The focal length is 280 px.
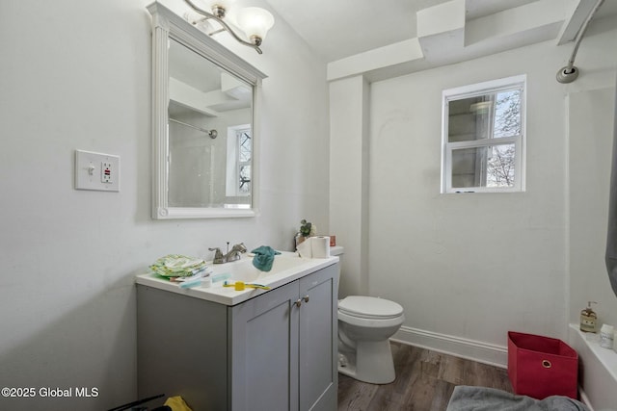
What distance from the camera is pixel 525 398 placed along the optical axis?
1.51 m

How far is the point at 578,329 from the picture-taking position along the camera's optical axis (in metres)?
1.67

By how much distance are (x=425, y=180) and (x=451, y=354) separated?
4.47 feet

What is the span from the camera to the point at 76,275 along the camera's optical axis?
2.98ft

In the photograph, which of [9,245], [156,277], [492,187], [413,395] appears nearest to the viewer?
[9,245]

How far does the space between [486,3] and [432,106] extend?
2.28 feet

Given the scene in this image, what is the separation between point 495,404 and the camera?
4.82 ft

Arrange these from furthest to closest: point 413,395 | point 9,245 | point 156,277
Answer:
point 413,395
point 156,277
point 9,245

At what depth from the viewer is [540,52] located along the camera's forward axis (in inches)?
74.2

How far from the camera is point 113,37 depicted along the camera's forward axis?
997mm

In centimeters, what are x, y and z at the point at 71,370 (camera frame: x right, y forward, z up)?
(-77, 90, -54)

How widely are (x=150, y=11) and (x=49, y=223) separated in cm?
88

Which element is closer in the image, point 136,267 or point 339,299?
point 136,267

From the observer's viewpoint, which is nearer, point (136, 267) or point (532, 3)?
point (136, 267)

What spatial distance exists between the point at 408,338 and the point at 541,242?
1213mm

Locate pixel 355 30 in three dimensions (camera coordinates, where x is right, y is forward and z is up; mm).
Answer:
(342, 2021, 1284)

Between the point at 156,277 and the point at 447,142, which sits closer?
the point at 156,277

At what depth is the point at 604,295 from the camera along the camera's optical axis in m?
1.63

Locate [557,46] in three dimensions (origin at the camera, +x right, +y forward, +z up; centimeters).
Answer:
(165, 183, 106)

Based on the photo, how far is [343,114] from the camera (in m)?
2.45

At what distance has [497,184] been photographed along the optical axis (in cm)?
209

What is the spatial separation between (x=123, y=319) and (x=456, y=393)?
1.74m

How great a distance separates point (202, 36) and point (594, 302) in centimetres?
261
